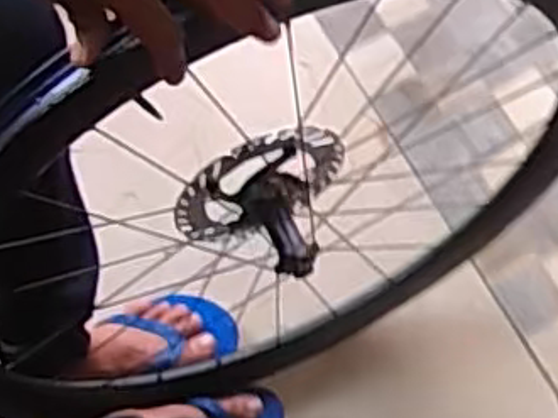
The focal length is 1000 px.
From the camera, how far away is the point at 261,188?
832mm

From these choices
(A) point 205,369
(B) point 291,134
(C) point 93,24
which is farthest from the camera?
(A) point 205,369

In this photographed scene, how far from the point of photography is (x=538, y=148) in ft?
2.997

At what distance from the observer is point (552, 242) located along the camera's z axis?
115.9 cm

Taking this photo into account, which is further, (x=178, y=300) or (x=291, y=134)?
(x=178, y=300)

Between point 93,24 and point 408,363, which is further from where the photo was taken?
point 408,363

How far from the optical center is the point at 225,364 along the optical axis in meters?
1.054

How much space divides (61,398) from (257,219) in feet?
0.852

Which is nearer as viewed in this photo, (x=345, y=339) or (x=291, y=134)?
(x=291, y=134)

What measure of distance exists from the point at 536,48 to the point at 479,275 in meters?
0.370

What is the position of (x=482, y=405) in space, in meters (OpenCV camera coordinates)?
(0.225, 0.217, 1.105)

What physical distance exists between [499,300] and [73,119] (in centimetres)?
66.7

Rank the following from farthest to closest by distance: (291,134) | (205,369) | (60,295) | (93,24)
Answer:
1. (205,369)
2. (60,295)
3. (291,134)
4. (93,24)

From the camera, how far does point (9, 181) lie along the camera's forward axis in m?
0.617

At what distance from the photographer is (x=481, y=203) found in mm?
983

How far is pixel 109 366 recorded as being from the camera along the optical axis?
3.259 ft

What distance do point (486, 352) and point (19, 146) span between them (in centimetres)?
67.4

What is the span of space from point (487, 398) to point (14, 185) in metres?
0.665

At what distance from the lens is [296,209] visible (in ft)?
2.827

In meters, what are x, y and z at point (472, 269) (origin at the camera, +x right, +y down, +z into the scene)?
(0.217, 0.069, 1.130)

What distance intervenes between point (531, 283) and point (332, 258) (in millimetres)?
241

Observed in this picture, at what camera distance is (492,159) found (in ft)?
3.046

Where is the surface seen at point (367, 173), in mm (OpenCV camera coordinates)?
(78, -31, 881)
